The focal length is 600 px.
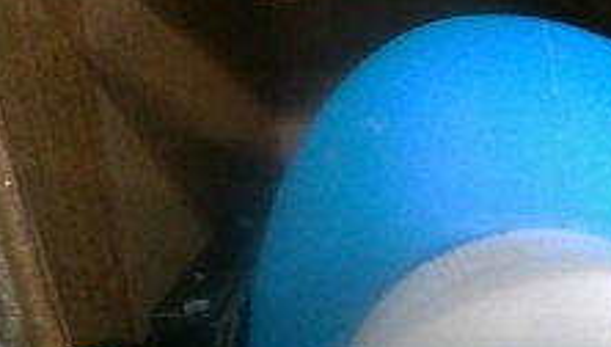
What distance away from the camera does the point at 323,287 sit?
7.7cm

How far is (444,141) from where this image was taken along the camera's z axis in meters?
0.074

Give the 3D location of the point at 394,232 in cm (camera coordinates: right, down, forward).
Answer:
(1.1, 0.7, 7.4)

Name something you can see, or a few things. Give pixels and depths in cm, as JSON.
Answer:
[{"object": "blue bottle", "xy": [502, 194], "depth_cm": 7.1}]

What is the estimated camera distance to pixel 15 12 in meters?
0.073

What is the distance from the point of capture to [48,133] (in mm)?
71

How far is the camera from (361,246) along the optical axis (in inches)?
2.97

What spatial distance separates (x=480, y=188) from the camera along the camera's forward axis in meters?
0.072

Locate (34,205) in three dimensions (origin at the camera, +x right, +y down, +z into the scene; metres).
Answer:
(-0.028, 0.004, 0.069)

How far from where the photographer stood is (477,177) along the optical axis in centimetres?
7.2

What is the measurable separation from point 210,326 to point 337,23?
0.516 feet

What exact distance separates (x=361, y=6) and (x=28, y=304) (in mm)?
172

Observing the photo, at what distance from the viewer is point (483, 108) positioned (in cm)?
7.4
